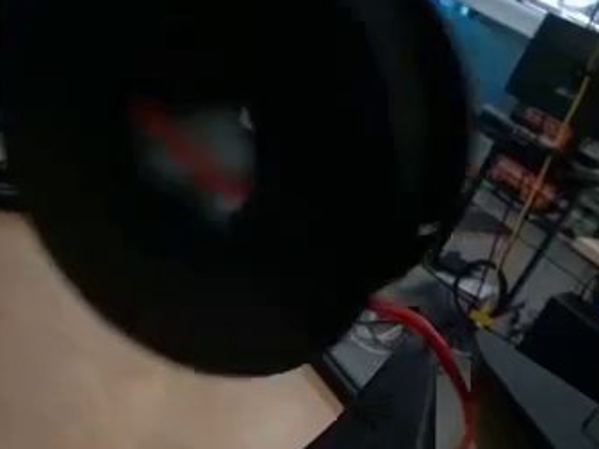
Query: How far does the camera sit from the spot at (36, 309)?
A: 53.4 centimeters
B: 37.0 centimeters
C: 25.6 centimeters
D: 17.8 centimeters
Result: A: 53.4 centimeters
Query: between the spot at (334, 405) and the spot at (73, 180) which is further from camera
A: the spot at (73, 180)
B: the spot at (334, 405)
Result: B: the spot at (334, 405)
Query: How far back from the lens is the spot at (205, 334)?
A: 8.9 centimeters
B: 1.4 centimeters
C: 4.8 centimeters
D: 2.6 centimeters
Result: A: 8.9 centimeters
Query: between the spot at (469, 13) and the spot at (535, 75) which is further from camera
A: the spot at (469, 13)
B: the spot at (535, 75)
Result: A: the spot at (469, 13)
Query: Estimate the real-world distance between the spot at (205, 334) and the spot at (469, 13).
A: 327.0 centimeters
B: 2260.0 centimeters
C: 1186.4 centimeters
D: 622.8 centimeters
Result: D: 622.8 centimeters
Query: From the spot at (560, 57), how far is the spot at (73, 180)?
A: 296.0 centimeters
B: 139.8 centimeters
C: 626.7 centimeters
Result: A: 296.0 centimeters
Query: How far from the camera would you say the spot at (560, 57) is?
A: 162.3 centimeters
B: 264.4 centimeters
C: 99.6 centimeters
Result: B: 264.4 centimeters
